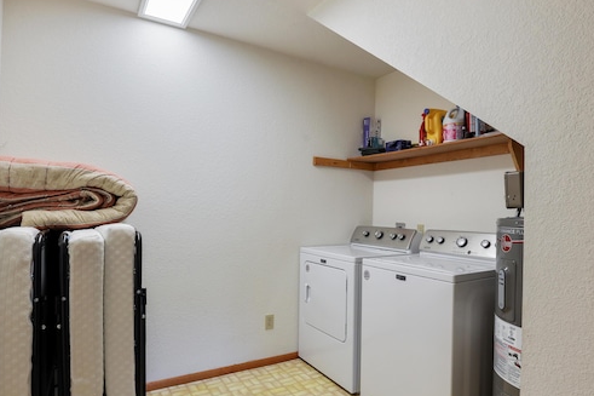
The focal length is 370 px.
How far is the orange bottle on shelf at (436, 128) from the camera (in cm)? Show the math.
Opposite edges: (435, 108), (431, 145)
Physical size ≈ 24.3 cm
Size in pixels = sqrt((435 - 431)^2 + (145 - 108)^2) = 37 px
Distance from the camera = focal length * physical size / size in pixels = 370 * 24.3 / 37 = 243.0 cm
